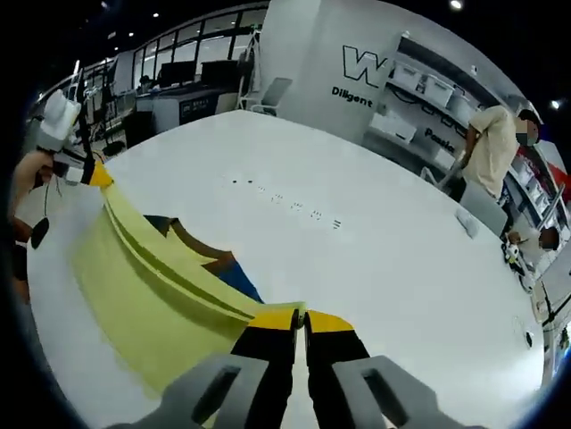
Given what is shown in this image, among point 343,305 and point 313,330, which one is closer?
point 313,330

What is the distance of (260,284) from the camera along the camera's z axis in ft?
0.769

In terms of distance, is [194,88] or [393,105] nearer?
[194,88]

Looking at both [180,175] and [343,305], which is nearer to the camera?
[343,305]

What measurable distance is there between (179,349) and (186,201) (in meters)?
0.258

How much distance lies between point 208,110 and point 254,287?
233.6 cm

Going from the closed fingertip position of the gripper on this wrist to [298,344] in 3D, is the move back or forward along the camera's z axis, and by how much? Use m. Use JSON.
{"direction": "forward", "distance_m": 0.056}

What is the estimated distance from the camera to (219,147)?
19.19 inches

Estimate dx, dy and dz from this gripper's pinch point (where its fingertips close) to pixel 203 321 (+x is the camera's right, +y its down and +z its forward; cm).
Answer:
(-11.1, 5.0, 3.9)

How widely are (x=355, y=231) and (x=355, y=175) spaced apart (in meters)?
0.245

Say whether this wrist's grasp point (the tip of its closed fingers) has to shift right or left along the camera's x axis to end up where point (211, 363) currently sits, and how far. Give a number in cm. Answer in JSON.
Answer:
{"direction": "left", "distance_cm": 4.4}

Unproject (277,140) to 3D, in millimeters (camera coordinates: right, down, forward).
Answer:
(-61, -282, 594)

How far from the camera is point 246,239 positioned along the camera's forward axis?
0.281 m

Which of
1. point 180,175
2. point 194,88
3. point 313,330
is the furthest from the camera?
point 194,88

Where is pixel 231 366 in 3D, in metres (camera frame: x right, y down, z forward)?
(-0.024, 0.054, 0.053)

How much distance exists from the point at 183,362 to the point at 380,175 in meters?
0.680

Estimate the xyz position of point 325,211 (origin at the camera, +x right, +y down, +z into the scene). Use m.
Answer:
(0.058, -0.025, 0.371)

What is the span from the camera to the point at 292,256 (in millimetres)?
277

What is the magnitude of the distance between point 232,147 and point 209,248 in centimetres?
35.9

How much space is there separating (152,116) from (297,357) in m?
2.628

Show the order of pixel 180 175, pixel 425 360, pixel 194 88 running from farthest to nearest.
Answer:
pixel 194 88 → pixel 180 175 → pixel 425 360

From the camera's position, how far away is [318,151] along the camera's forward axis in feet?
1.957

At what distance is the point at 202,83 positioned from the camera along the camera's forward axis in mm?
1947

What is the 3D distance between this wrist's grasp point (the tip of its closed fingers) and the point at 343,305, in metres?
0.134

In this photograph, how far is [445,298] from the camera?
26.9 cm

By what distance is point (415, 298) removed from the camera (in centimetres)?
26.1

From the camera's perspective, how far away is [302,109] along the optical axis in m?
2.185
